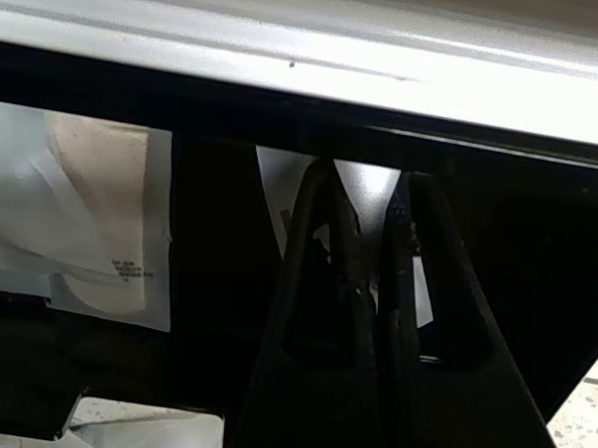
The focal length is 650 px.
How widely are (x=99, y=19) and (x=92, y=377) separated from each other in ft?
0.461

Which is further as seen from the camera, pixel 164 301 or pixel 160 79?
pixel 164 301

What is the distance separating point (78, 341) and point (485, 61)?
16.3 centimetres

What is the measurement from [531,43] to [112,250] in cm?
13.5

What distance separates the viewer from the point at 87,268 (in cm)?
19.2

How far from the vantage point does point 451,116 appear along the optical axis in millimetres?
95

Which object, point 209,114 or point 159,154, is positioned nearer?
point 209,114

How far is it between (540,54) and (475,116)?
0.013 meters

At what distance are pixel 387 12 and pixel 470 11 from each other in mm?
11

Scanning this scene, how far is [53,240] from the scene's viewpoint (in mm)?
178

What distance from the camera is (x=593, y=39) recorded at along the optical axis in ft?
0.285

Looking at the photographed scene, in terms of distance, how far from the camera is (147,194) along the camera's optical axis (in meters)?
0.172

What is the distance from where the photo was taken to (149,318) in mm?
210

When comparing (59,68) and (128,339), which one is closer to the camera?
(59,68)

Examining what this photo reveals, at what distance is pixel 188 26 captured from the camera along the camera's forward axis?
3.39 inches

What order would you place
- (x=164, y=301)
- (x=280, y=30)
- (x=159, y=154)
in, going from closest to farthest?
1. (x=280, y=30)
2. (x=159, y=154)
3. (x=164, y=301)

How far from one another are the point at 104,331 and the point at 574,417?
0.606 ft

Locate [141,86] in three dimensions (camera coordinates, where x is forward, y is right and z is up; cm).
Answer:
(9.4, -2.3, 2.0)

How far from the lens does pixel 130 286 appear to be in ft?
0.656

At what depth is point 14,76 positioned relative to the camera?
0.308ft

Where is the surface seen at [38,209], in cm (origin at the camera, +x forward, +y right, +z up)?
(17.0, -6.9, 0.4)

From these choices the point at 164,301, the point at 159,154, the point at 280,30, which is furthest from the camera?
the point at 164,301

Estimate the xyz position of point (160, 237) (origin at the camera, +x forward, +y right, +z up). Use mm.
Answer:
(184, -39, -4)
